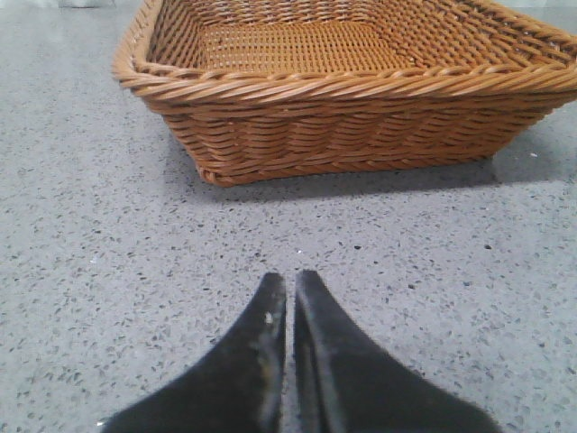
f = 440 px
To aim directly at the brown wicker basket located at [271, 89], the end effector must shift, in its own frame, up.
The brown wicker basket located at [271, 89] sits 0.10 metres from the gripper's fingertips.
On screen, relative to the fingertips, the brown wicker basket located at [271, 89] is higher.
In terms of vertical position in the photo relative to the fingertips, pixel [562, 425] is further down.
